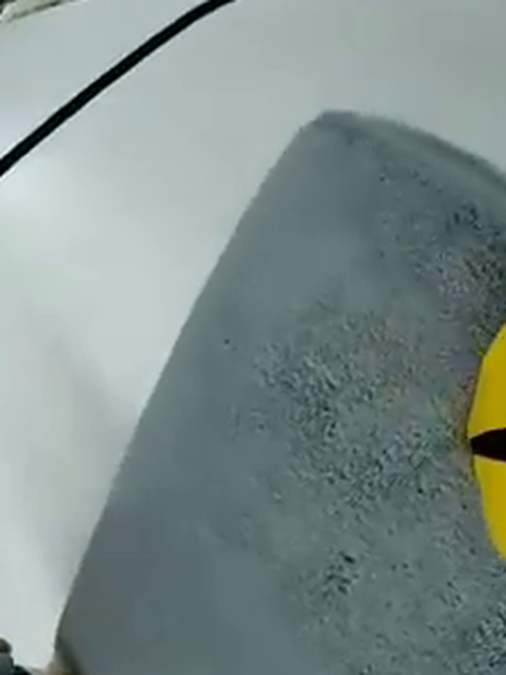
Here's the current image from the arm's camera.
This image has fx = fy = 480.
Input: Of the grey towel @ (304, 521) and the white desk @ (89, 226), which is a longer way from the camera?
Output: The white desk, I'd say.
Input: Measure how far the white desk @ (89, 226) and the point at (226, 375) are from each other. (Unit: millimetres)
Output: My estimate is 158 mm.
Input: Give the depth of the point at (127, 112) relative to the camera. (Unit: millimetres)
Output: 255 mm from the camera.
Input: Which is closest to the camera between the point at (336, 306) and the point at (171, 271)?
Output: The point at (336, 306) is closer to the camera.
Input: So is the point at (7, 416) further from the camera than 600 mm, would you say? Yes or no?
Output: No.
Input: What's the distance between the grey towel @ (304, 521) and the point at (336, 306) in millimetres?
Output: About 61 mm apart.
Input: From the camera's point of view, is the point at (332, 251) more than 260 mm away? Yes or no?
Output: No.
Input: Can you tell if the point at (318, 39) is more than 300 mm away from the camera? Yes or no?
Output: No.
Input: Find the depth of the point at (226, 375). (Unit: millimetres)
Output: Approximately 150 mm.
